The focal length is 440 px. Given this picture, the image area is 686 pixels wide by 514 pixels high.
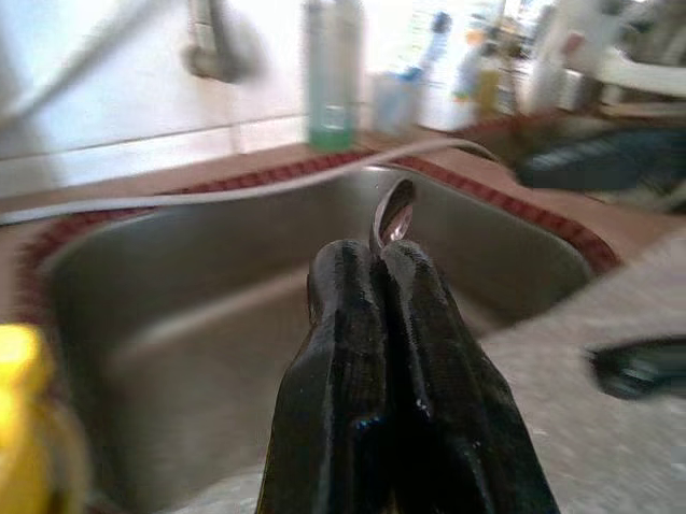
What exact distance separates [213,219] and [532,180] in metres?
0.358

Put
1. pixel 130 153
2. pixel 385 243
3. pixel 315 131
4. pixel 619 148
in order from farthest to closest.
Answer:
pixel 315 131
pixel 130 153
pixel 619 148
pixel 385 243

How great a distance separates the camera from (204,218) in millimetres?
455

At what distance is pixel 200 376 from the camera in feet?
1.474

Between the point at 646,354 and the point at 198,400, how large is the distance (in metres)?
0.393

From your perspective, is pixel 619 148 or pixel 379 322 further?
pixel 619 148

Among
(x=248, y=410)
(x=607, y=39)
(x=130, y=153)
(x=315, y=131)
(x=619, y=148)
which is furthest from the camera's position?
(x=607, y=39)

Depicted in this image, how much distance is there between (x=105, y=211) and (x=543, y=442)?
40.5 cm

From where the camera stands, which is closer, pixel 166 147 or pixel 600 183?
pixel 600 183

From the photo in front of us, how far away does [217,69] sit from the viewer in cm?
45.7

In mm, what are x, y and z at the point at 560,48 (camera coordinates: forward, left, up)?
(705, -357, 342)

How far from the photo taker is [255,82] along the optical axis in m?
0.521

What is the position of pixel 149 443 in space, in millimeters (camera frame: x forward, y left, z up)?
(376, 168, -162)

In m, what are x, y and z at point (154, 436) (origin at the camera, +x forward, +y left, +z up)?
(0.386, 0.167, -0.160)

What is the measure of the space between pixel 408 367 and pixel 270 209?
1.469ft

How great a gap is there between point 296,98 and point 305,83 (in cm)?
2.3

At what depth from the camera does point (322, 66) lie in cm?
50.5

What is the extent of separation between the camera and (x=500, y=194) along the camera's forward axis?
46.5cm

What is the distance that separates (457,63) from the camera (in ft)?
1.949

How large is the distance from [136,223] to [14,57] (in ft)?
0.562

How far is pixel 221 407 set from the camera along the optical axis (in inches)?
16.57

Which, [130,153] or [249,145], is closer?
[130,153]

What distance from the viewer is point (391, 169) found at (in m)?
0.546
